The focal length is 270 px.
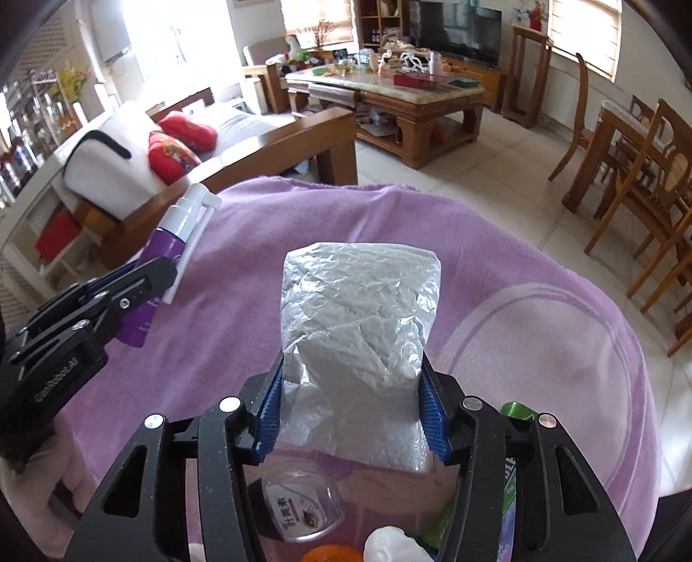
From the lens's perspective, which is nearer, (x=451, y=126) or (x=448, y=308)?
(x=448, y=308)

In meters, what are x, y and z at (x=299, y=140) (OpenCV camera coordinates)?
(-0.132, -0.416, 0.661)

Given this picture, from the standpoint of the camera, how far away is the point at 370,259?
113 millimetres

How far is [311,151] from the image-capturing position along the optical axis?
705 mm

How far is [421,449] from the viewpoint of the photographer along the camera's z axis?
9.3 cm

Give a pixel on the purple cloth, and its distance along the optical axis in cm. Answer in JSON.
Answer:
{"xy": [541, 268], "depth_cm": 14.5}

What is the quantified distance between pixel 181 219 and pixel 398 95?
4.673ft

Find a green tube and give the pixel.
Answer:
(510, 477)

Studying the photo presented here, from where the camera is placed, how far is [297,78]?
61.41 inches

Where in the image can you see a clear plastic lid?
(303, 506)

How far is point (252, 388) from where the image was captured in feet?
0.282

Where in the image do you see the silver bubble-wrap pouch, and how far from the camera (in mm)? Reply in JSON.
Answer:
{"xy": [359, 342], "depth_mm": 96}

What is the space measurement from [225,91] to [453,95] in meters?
2.500

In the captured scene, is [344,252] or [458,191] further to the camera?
[458,191]

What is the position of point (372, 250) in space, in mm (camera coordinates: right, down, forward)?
(11, -17, 116)

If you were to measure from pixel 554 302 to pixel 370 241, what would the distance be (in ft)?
0.418

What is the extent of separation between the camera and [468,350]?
130 millimetres

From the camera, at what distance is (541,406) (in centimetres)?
10.6

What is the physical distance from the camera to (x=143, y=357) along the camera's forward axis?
14.4 cm

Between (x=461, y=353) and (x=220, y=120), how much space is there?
6.322 feet

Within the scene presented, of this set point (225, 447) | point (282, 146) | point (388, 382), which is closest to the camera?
point (225, 447)
